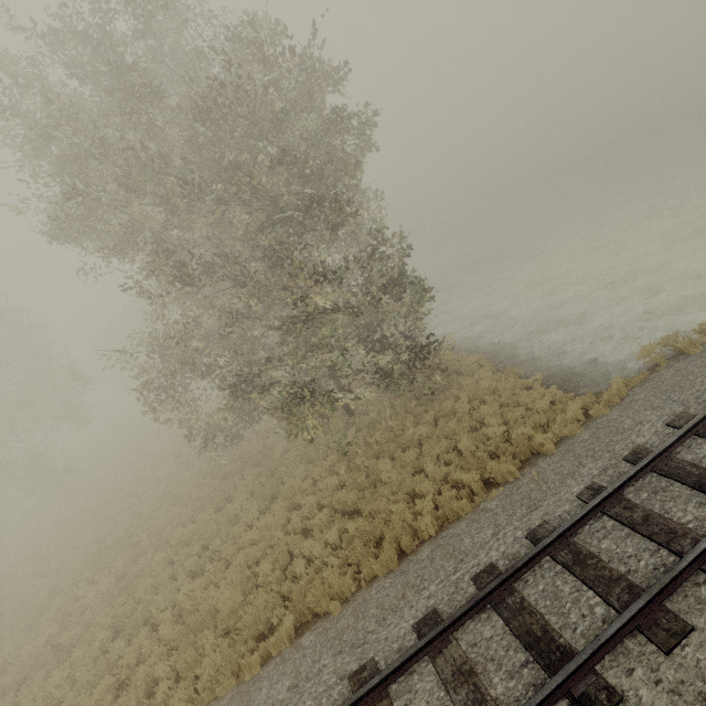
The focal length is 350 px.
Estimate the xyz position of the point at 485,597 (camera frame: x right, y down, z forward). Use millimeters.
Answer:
(2383, 4380, 6328)

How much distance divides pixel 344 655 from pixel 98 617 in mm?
10063

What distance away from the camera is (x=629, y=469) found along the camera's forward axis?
7398mm

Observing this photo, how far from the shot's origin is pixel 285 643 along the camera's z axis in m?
7.89

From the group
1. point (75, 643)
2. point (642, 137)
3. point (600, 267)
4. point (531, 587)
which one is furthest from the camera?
point (642, 137)

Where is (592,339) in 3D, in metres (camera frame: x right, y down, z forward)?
(9.47, -0.54, 13.93)

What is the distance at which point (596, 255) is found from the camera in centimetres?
2275

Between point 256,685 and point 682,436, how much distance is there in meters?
10.1

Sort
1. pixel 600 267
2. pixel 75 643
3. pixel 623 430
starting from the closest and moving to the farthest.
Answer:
pixel 623 430 < pixel 75 643 < pixel 600 267

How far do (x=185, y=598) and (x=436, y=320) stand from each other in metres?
20.3

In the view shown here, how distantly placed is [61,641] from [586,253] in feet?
106

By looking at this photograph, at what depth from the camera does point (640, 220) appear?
83.4 feet

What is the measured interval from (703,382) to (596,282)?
474 inches

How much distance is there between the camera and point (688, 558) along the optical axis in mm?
5398

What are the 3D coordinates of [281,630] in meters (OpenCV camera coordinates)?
(-1.61, 6.28, 7.99)

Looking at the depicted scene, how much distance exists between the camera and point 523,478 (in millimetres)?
8719

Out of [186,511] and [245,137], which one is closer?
[245,137]

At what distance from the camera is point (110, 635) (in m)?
10.7

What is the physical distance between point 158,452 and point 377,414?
17.6 metres

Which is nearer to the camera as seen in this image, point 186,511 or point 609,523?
point 609,523

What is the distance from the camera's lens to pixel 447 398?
13.8 m

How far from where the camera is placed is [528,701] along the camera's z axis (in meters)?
4.80

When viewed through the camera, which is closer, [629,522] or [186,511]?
[629,522]
